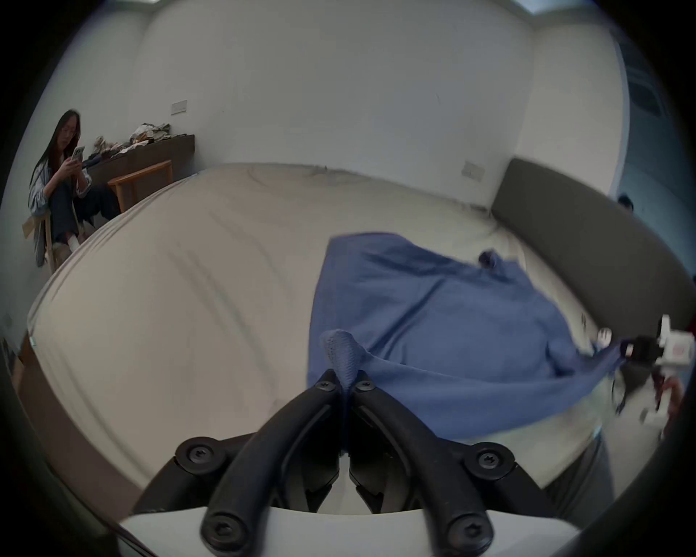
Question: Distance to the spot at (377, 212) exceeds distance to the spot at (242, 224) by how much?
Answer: roughly 22.1 cm

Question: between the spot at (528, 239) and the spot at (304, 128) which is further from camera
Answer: the spot at (304, 128)

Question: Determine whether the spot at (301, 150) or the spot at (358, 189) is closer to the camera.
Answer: the spot at (358, 189)

